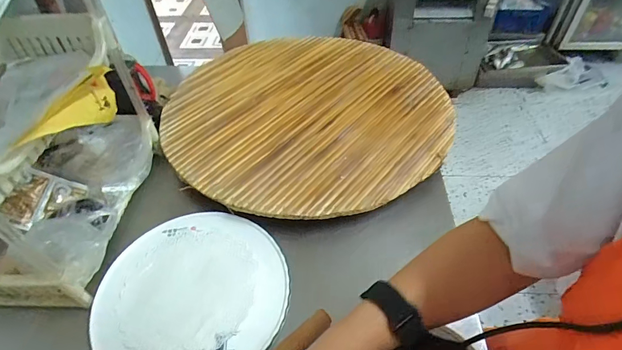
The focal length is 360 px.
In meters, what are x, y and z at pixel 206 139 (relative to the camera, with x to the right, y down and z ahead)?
(-0.212, -0.072, 0.722)

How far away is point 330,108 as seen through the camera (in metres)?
0.770

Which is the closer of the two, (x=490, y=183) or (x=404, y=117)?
(x=404, y=117)

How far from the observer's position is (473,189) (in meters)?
1.868

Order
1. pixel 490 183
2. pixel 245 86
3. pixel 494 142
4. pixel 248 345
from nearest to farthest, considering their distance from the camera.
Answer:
pixel 248 345 → pixel 245 86 → pixel 490 183 → pixel 494 142

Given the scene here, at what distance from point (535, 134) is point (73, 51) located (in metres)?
2.541

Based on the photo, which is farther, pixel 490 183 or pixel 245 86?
pixel 490 183

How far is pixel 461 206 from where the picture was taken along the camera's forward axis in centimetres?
177.4

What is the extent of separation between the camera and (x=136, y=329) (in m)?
0.495

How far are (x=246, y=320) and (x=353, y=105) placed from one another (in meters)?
0.487

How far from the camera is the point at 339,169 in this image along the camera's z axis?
633 mm

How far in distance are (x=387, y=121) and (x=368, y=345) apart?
0.537 meters

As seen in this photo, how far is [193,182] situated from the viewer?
63.2 cm

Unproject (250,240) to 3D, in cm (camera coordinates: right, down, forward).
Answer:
(-9.8, 10.6, 57.8)

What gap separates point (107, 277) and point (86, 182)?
18.9 cm

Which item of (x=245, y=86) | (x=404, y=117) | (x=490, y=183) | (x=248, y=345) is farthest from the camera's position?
(x=490, y=183)

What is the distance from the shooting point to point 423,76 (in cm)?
86.8

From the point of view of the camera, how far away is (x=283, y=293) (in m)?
0.517

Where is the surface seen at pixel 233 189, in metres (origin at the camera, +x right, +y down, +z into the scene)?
(-0.133, 0.025, 0.612)

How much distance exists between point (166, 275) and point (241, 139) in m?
0.288

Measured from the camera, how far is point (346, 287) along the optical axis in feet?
1.949

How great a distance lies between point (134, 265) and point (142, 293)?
5.6cm

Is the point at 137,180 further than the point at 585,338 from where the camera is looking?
Yes
